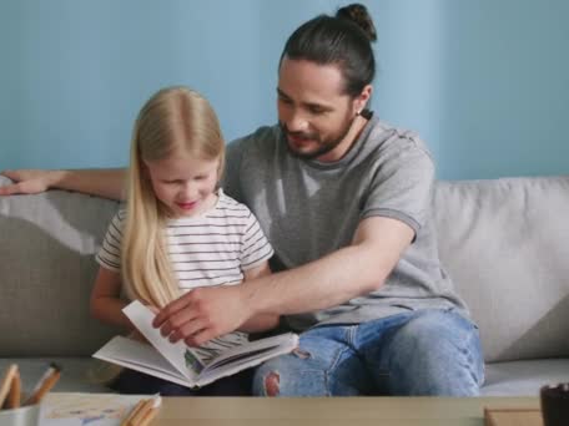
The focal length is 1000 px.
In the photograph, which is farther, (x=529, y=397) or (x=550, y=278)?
(x=550, y=278)

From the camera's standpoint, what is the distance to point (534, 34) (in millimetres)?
2437

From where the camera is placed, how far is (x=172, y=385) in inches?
67.4

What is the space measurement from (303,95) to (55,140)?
80cm

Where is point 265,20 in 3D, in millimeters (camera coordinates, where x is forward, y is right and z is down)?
(2422, -47, -466)

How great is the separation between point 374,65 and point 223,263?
1.68 feet

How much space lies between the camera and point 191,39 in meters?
2.42

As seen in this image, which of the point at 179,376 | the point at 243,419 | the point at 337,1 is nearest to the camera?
the point at 243,419

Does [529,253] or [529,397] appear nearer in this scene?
[529,397]

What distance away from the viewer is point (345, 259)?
1700 mm

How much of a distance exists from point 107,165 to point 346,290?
97cm

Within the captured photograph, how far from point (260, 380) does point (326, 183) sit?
47 centimetres

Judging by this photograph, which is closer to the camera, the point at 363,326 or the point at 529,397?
the point at 529,397

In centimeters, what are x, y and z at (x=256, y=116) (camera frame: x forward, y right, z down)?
(244, -7, -24)

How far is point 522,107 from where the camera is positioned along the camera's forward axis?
2.45m

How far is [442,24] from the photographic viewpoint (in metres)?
2.43

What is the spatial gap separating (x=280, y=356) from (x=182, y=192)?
349 mm

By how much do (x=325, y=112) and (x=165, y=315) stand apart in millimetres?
636

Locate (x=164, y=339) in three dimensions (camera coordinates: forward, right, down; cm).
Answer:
(159, -19, 20)

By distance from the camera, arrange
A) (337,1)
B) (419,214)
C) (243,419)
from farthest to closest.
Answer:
(337,1) → (419,214) → (243,419)

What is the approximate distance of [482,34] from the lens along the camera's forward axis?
7.99 ft

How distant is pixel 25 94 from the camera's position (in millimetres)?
2444

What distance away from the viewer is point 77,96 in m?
2.44
